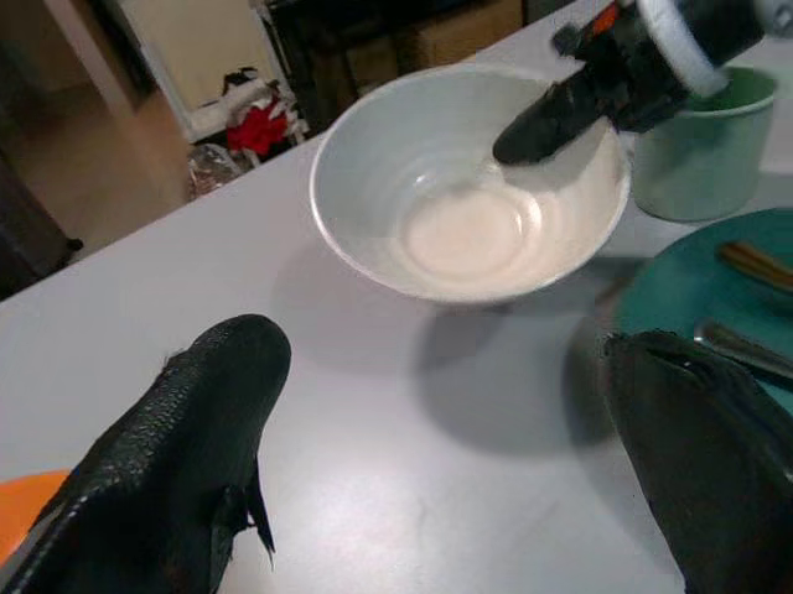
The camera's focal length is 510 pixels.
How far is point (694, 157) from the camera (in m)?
0.310
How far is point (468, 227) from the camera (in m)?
0.301
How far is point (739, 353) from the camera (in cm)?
24.5
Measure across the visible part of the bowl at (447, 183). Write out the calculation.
True size ≈ 15.3 cm
Opposite edges: (311, 183), (628, 183)
Apparent size = 628 − 311 = 317 px
